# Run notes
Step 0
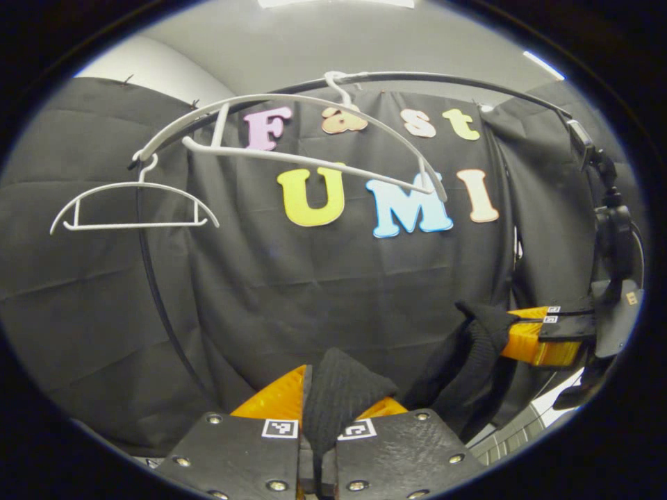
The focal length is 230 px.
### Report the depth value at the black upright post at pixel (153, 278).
~42.4 cm

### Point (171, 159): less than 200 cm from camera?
yes

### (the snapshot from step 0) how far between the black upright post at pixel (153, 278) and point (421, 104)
~170.2 cm

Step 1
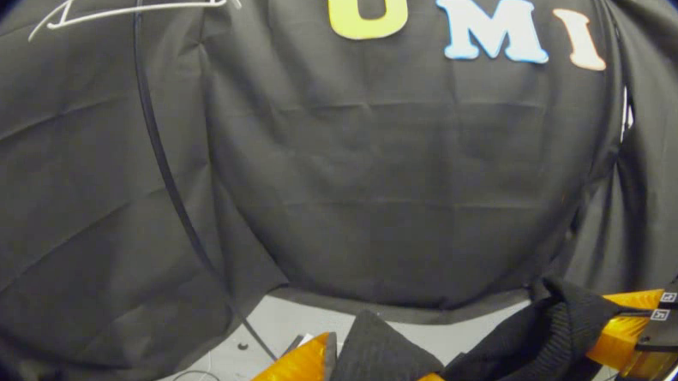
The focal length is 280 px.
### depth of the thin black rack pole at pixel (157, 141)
~44.5 cm

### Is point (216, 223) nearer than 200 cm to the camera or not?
yes

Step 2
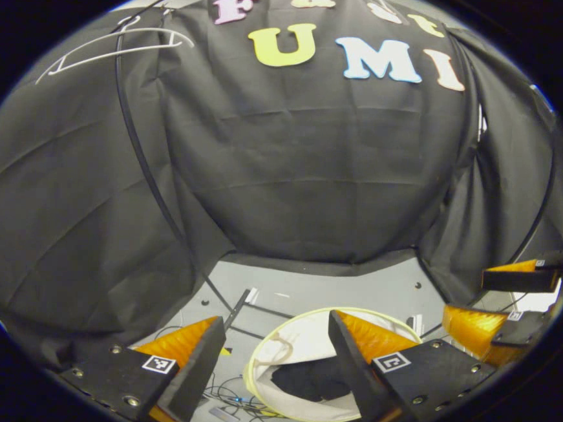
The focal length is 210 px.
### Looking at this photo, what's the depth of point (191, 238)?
~117.3 cm

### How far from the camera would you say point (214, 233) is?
~133.1 cm

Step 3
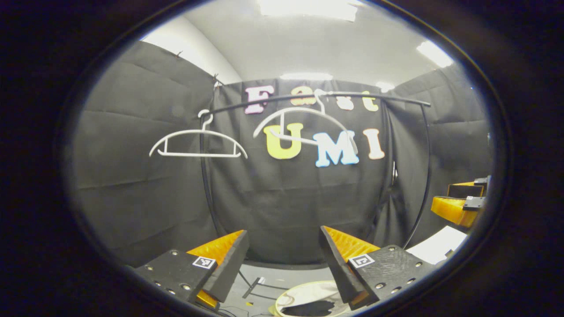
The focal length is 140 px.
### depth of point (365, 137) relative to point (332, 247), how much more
~109.2 cm

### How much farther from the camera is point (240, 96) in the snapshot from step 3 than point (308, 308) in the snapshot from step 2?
36.2 cm

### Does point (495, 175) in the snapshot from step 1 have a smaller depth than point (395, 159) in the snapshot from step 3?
yes

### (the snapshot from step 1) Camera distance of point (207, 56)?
~88.0 cm

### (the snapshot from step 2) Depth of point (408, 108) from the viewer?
~74.0 cm

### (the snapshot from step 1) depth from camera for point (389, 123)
~76.9 cm

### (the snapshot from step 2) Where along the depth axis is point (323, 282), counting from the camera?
~114.5 cm

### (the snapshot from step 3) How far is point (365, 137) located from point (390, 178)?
~53.0 cm

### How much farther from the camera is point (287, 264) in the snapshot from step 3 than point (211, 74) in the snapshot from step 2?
28.1 cm

